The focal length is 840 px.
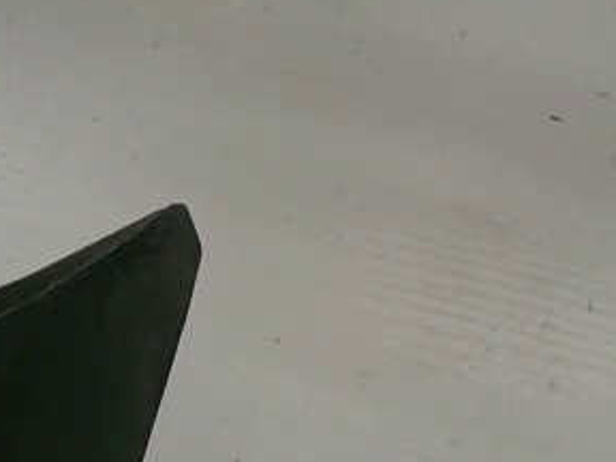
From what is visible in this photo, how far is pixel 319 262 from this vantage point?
32.2cm

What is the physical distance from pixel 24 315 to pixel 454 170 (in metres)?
0.236

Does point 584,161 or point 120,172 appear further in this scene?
point 120,172

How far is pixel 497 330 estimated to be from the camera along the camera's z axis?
0.304 metres

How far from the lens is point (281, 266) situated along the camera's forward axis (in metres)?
0.324

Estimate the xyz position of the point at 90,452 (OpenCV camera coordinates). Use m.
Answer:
(-0.027, 0.028, 0.118)

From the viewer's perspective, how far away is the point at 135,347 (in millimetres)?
132

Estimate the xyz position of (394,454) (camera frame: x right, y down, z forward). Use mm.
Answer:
(31, 78, 302)

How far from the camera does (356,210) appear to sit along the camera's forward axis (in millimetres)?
323

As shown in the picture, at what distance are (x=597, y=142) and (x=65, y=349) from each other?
250 mm

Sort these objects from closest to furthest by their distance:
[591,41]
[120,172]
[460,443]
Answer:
[460,443] → [591,41] → [120,172]

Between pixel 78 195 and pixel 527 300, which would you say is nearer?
pixel 527 300

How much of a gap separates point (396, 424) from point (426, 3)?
0.166m

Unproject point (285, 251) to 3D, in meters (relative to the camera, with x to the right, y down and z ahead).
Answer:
(-0.008, 0.007, 0.325)

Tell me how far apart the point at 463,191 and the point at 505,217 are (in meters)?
0.019

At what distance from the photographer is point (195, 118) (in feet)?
1.126

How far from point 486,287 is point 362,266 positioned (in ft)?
0.154

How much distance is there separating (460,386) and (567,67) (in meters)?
0.131

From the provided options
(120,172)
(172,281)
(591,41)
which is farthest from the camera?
(120,172)

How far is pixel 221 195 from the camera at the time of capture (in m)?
0.334

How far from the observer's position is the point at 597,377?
0.964ft

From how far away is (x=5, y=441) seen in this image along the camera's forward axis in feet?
0.319
